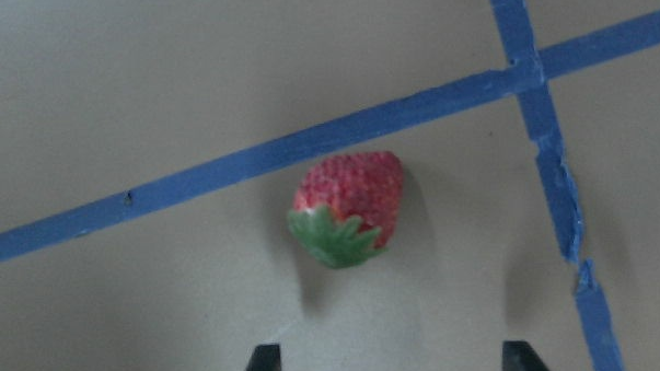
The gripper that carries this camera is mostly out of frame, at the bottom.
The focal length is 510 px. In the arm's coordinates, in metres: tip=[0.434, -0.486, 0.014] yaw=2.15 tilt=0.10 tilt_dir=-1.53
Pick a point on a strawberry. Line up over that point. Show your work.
Strawberry: at (342, 219)
Spot straight below the gripper: (391, 351)
Gap right in the image ≈ -0.012 m
Gap up in the image ≈ 0.050 m
Image right, in the arm's axes = (cos(yaw), sin(yaw)) = (cos(2.15), sin(2.15)) = (-0.547, 0.837)
Image up, in the arm's axes = (-sin(yaw), cos(yaw)) = (-0.837, -0.547)
Move = gap right · image right + gap up · image up = -0.012 · (-0.547, 0.837) + 0.050 · (-0.837, -0.547) = (-0.035, -0.037) m
New position = tip + move = (0.434, -0.486) + (-0.035, -0.037) = (0.399, -0.523) m
Distance to move = √((-0.035)² + (-0.037)²) = 0.051 m
Lined up already (within 0.02 m)? 0.051 ≥ 0.02, so no
